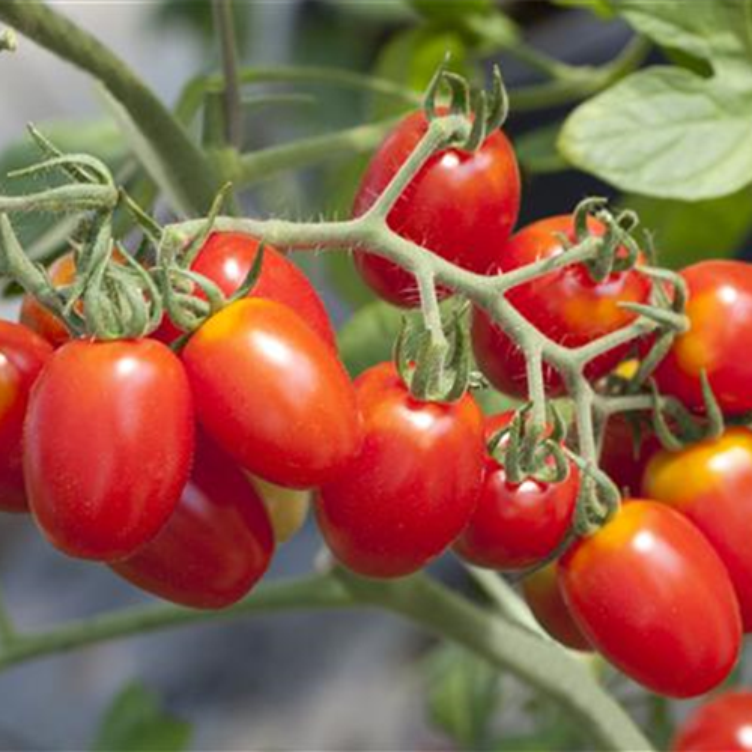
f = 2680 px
Looking at the picture, what's the actual width of the ripe red tomato at (107, 445)?
1.2 in
